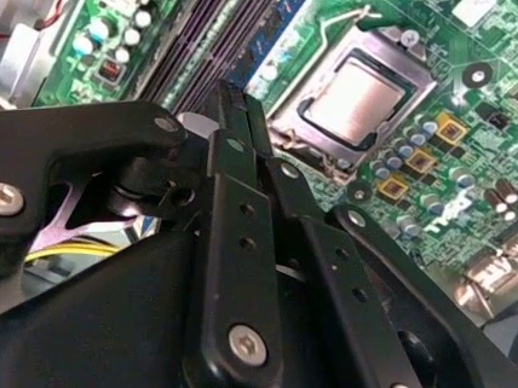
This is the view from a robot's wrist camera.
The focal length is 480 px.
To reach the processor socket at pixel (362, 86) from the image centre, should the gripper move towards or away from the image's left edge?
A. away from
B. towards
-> A
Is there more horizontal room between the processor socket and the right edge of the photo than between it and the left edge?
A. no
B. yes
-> A
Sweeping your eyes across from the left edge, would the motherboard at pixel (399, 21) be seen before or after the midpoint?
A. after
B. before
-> A
